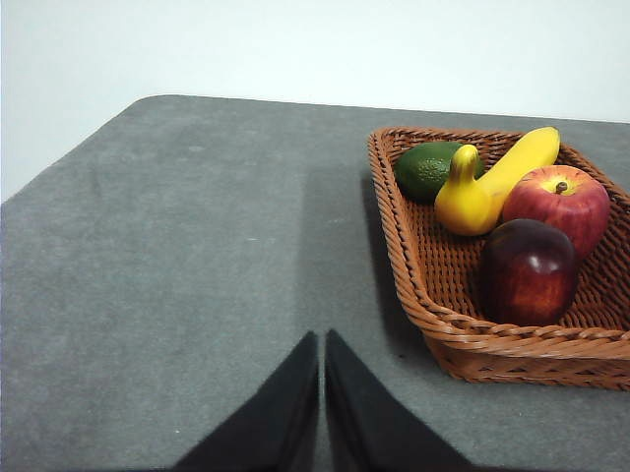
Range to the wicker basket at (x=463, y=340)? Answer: 8.3in.
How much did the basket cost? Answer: The price of the basket cannot be determined from the photo.
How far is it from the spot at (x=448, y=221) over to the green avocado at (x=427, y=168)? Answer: 3.0in.
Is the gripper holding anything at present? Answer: No, the gripper does not appear to be holding anything.
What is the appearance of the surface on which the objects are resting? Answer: The objects are resting on a flat, dark grey surface.
